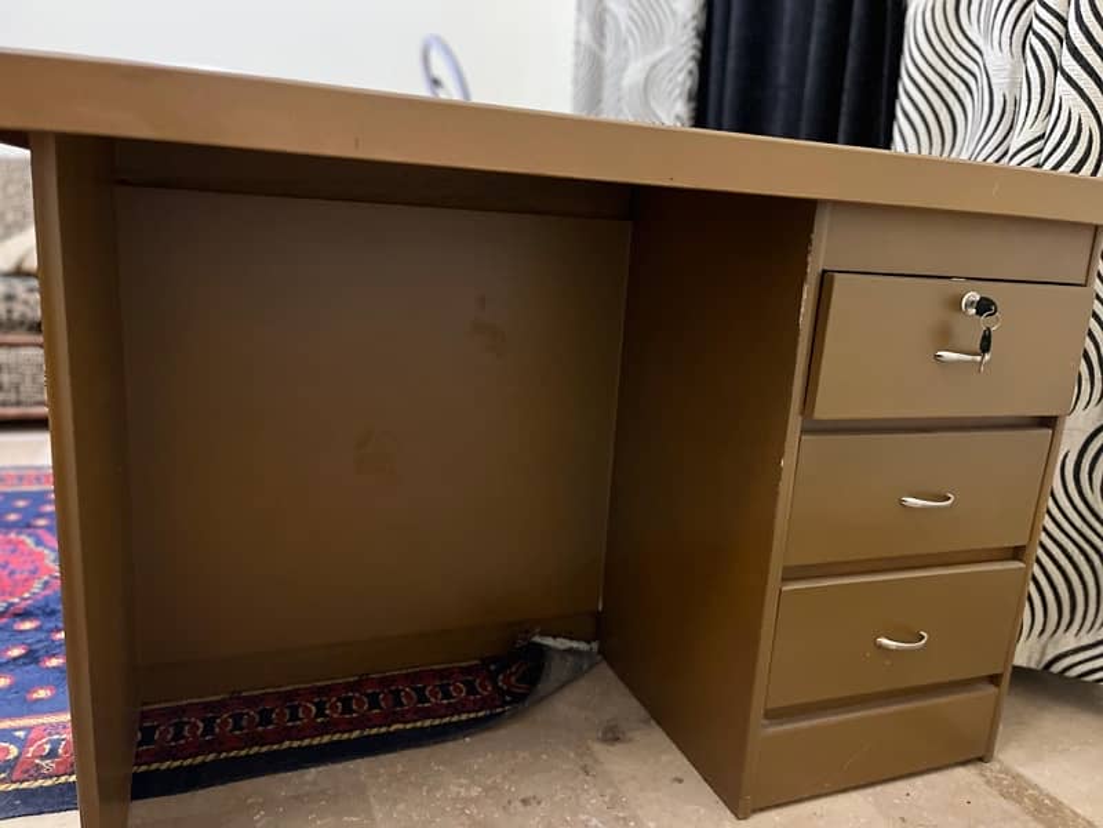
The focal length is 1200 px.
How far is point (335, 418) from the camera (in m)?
1.714
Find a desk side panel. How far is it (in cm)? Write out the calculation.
Location: (705, 464)
Edge pixels: (713, 787), (717, 195)
Size in pixels = √((717 - 713)² + (787 - 195)²) = 592 px
True size ≈ 79.3 cm
Depth = focal length · true size / size in pixels = 1200 · 79.3 / 592 = 160.7 cm
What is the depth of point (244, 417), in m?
1.668
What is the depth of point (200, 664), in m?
1.721
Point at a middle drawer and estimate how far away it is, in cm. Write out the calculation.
Location: (914, 494)
Edge pixels: (790, 514), (1041, 475)
Size in pixels = √((1041 - 790)² + (514 - 475)²) = 254 px
True size ≈ 31.9 cm
Depth = focal length · true size / size in pixels = 1200 · 31.9 / 254 = 150.7 cm
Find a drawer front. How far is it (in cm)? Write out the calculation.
Location: (929, 323)
Edge pixels: (816, 351), (1081, 345)
Size in pixels = √((1081 - 816)² + (351 - 345)²) = 265 px
True size ≈ 32.0 cm
Depth = focal length · true size / size in pixels = 1200 · 32.0 / 265 = 144.9 cm
